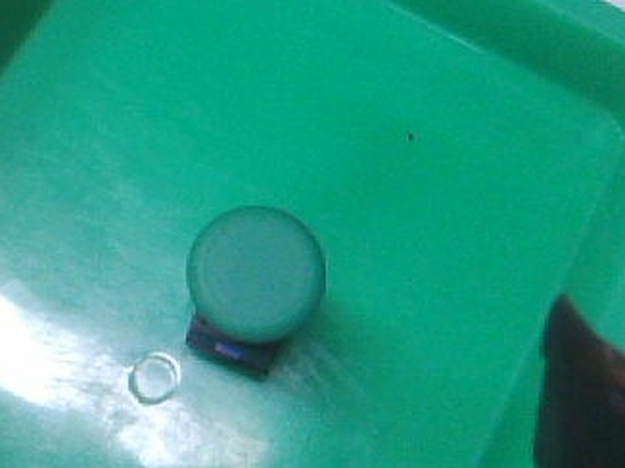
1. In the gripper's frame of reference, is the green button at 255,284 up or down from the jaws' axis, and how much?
0.051 meters down
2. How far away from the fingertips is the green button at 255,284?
0.136 meters
